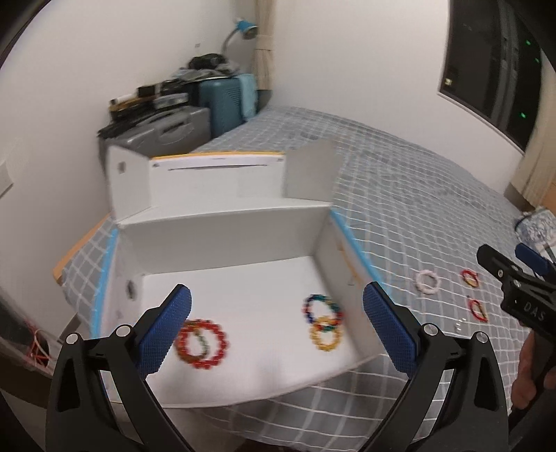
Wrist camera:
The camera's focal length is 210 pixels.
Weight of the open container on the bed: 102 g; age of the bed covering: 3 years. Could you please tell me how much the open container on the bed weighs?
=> The open container on the bed weighs 102 g.
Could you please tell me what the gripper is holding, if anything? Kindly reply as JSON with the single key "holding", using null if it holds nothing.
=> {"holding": null}
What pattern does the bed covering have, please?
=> Grey and white checks
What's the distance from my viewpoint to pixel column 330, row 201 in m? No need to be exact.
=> Around 0.34 m
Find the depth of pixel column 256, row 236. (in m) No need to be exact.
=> Around 0.33 m
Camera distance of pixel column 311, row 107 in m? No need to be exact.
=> Around 1.11 m
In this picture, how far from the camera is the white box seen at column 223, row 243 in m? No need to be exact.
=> Around 0.33 m
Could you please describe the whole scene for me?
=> A large open white container sits on a bed, with several colourful ring-shaped items inside it and a few more lying on the bedding to its right. Suitcases with dark items piled on top stand near the wall at the back left, next to a blue lamp. Black gripper parts are visible at the bottom and right of the view.
